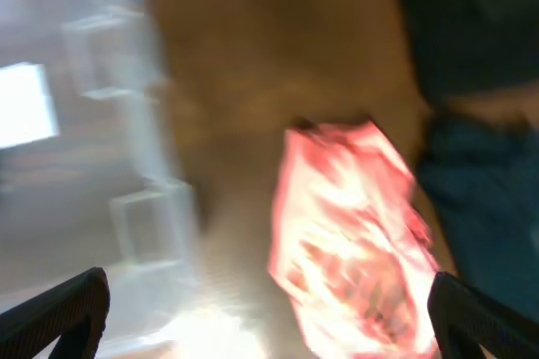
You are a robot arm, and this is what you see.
Query: Suppose the image were accidentally flipped top-to-bottom. On which side of centre would the black garment at pixel (501, 178) then be, left or right?
Result: right
Query: For someone behind the camera facing the same way, is the pink garment at pixel (352, 263) on their left-hand side?
Result: no
